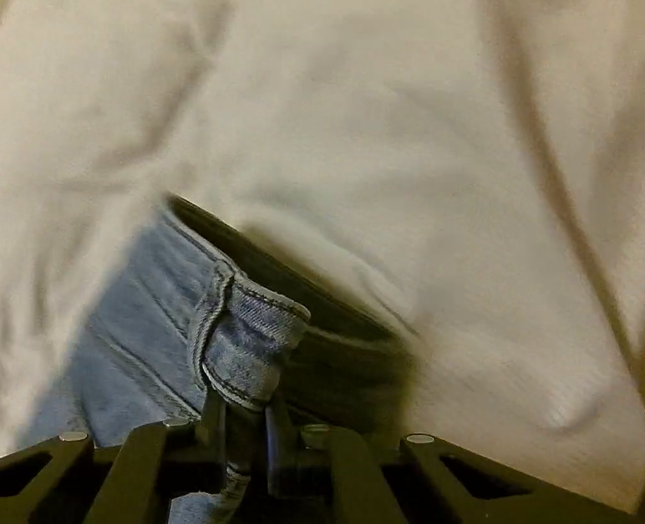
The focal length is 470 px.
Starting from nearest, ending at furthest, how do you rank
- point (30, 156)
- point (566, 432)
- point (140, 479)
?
point (140, 479)
point (566, 432)
point (30, 156)

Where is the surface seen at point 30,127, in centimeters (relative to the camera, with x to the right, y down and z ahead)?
(-29.6, -14.7, 41.2)

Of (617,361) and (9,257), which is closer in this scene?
(617,361)

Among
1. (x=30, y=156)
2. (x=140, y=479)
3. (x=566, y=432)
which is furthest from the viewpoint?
(x=30, y=156)

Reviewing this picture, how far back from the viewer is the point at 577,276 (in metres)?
0.15

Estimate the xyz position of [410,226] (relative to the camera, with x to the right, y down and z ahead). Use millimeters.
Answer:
(32, -13, 172)

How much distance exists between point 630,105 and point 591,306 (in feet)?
0.25

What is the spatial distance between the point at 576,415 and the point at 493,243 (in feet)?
0.22

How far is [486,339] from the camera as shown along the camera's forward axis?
155 millimetres

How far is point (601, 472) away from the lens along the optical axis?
0.14m

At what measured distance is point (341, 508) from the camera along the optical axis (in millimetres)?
64

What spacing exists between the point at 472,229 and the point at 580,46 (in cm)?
8.9

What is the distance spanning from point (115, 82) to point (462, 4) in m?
0.32

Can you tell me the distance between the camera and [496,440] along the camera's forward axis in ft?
0.49

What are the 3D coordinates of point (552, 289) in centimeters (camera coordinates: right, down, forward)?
(8.1, 0.8, 15.2)

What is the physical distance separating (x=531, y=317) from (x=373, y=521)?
0.374ft

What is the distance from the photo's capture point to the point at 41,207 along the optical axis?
0.39m

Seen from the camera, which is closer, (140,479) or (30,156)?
(140,479)

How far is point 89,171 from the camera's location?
1.244 feet

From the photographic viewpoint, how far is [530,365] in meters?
0.15

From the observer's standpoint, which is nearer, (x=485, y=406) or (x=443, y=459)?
(x=443, y=459)

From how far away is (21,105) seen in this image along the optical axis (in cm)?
43.5

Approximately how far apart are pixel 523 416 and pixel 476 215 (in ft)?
0.23
